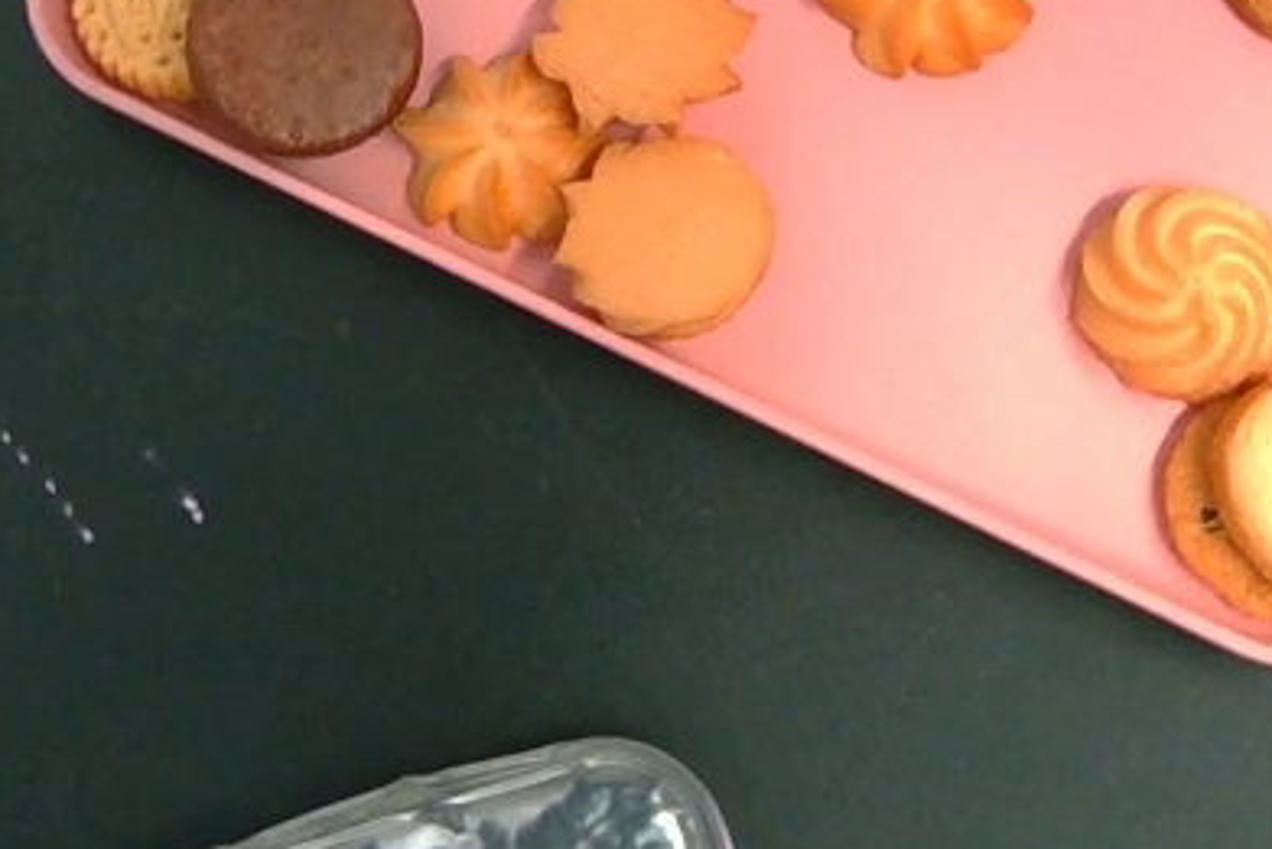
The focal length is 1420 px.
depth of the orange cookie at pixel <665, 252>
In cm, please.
approx. 26.1 centimetres
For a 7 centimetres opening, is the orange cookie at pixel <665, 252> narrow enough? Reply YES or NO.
YES
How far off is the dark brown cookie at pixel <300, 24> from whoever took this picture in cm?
approx. 27.1 centimetres
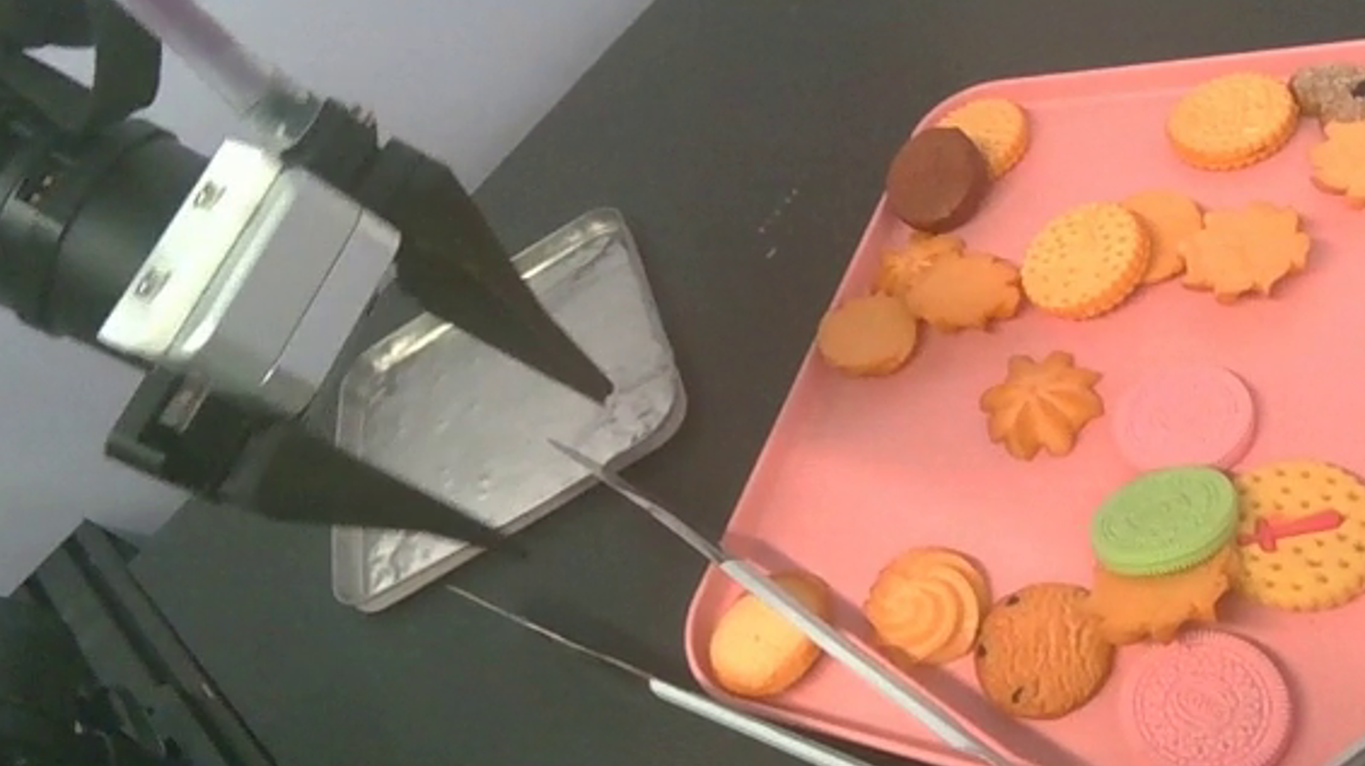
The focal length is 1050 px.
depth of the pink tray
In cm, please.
approx. 38.3 centimetres
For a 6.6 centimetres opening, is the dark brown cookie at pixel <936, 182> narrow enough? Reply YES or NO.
YES
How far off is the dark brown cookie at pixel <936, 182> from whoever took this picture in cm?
approx. 43.7 centimetres
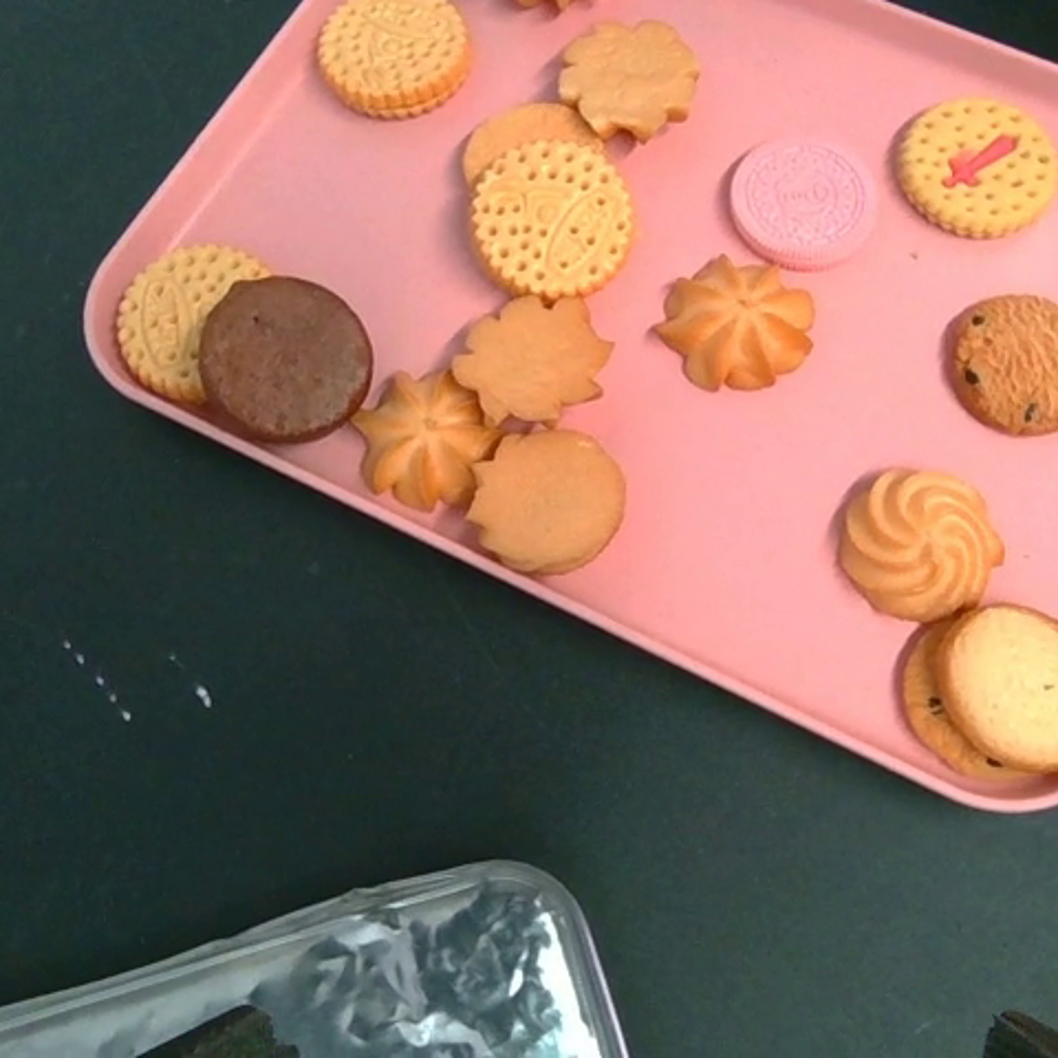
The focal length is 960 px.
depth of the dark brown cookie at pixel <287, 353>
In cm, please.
approx. 25.2 centimetres
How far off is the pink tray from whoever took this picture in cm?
approx. 29.6 centimetres
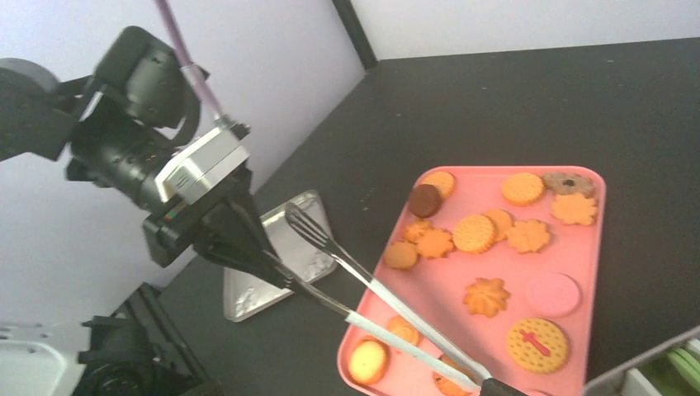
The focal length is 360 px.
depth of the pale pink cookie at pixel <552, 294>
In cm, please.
approx. 32.6 centimetres
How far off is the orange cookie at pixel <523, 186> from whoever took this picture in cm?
approx. 41.6 centimetres
